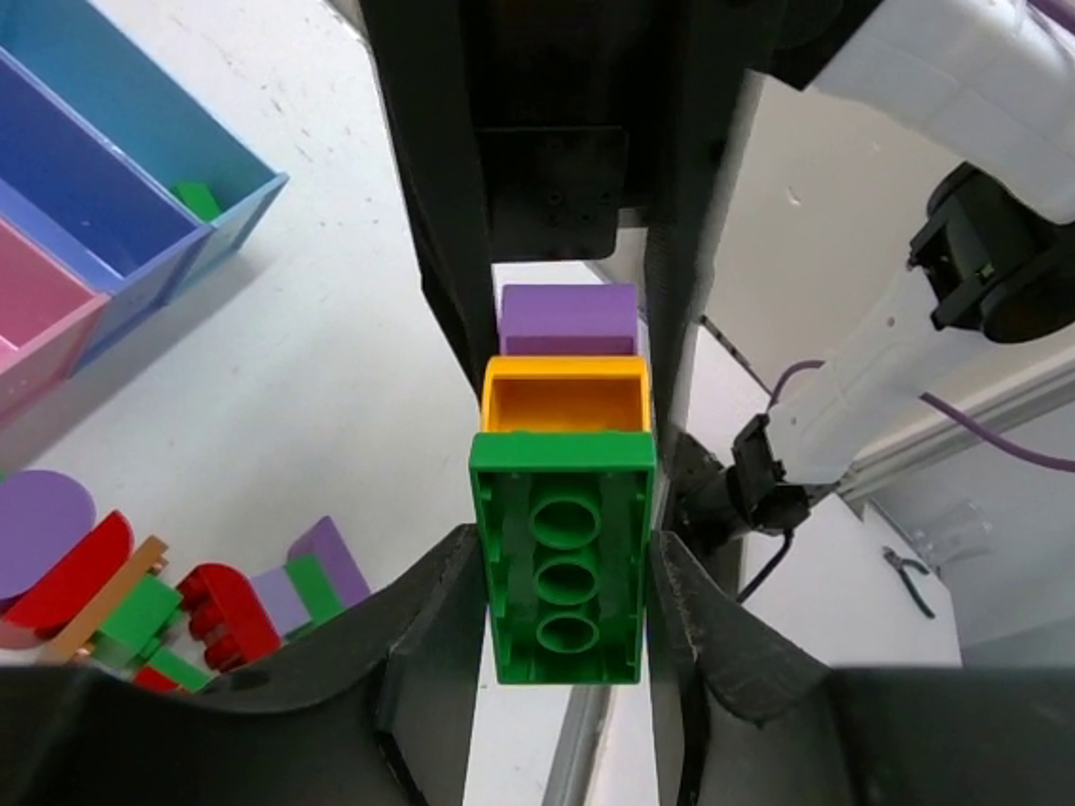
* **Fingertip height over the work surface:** 28.7 centimeters.
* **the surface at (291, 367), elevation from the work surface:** 0.0 centimeters.
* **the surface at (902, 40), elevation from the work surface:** 37.0 centimeters.
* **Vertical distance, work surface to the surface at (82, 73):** 3.2 centimeters.
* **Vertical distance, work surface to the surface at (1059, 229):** 37.7 centimeters.
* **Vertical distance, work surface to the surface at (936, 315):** 30.4 centimeters.
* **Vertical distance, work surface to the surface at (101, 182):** 5.1 centimeters.
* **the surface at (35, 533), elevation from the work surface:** 3.2 centimeters.
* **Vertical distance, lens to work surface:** 38.6 centimeters.
